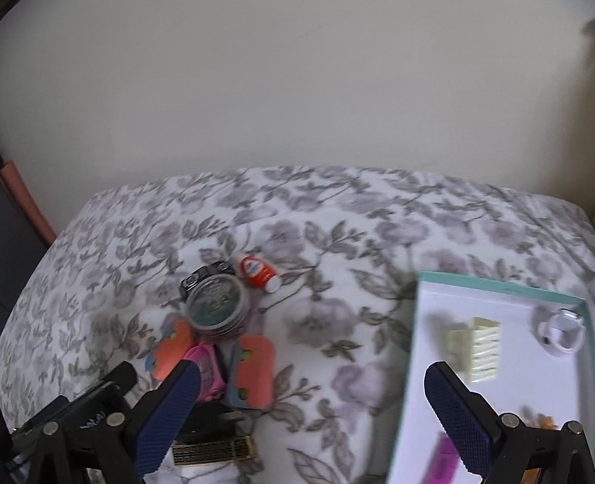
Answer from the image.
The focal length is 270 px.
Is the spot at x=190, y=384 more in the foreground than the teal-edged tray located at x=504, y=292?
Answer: yes
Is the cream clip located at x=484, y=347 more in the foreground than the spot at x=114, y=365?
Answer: yes
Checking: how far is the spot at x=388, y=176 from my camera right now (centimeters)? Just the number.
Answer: 41.9
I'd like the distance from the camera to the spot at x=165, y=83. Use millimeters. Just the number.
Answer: 436
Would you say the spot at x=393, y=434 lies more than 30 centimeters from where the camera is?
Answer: no
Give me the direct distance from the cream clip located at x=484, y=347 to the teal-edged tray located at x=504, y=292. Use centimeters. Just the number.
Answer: 9.9
